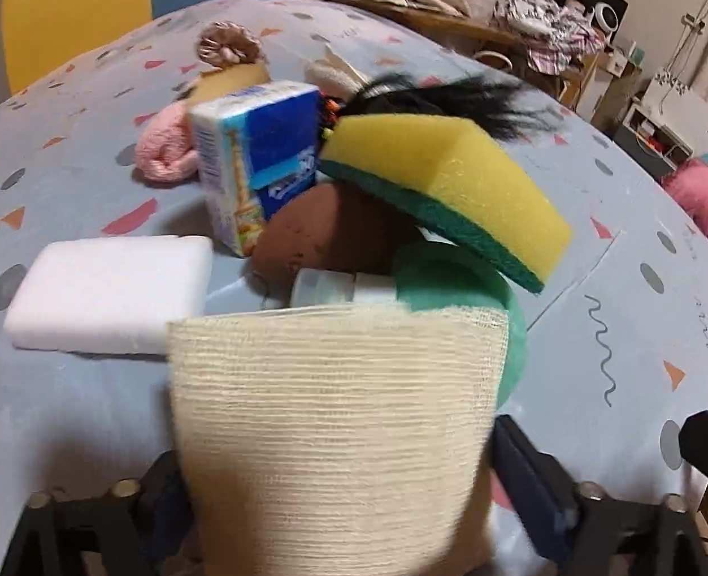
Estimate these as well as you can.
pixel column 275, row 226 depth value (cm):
13.8
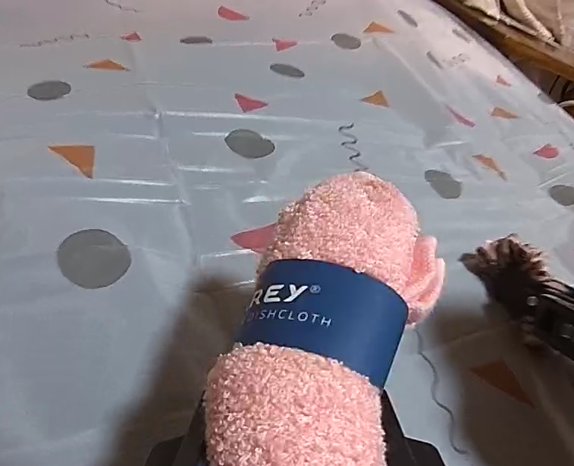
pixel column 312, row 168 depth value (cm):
28.7
